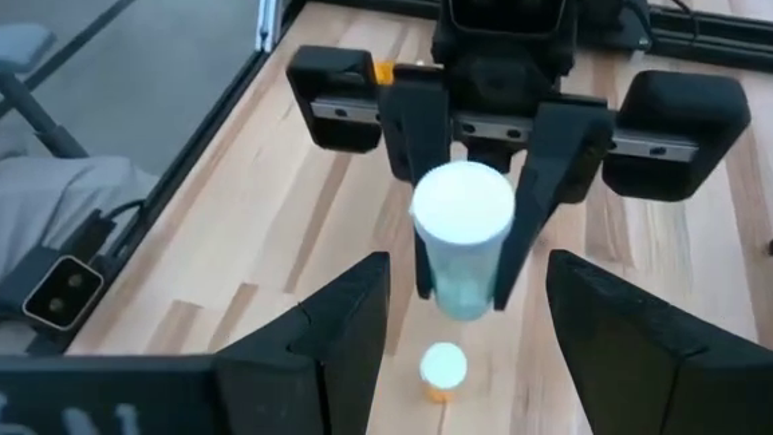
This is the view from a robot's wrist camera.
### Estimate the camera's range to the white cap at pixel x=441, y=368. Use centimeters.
25.1 cm

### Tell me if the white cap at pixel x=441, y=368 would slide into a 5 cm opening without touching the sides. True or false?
true

